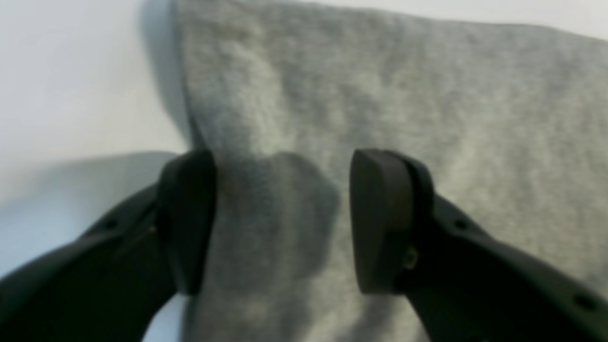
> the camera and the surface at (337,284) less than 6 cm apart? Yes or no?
no
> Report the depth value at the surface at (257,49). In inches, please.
about 5.4 in
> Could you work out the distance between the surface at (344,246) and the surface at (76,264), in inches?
about 3.6 in
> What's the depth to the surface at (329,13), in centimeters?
about 14.7 cm
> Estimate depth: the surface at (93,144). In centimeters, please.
about 12.4 cm
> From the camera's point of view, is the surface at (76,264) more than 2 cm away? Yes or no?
yes
